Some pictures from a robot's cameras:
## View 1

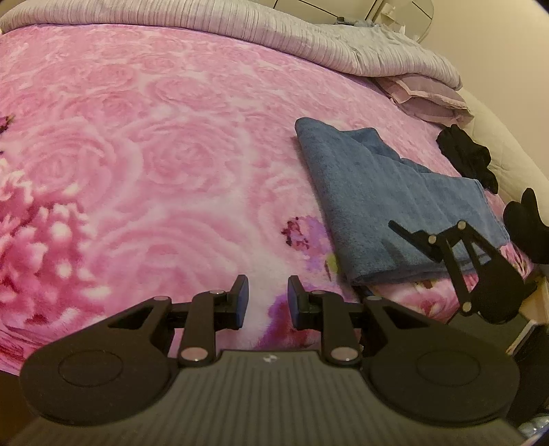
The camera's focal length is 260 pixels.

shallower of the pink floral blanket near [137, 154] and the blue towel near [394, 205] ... The pink floral blanket
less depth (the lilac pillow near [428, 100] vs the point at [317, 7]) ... The lilac pillow near [428, 100]
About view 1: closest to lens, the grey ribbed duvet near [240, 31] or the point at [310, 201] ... The point at [310, 201]
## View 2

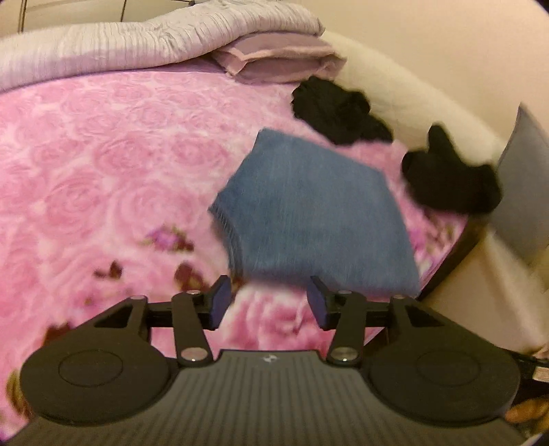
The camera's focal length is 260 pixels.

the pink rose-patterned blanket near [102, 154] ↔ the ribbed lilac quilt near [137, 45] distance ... 50.0cm
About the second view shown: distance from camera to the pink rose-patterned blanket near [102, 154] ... 35.4cm
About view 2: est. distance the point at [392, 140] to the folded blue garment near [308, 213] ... 64.2cm
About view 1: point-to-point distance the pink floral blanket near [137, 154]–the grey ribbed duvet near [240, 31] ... 67.2cm
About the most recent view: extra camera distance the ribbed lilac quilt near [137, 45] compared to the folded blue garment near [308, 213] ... 27.3cm
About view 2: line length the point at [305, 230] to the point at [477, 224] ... 60.5cm
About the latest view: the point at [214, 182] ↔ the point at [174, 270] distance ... 16.9cm
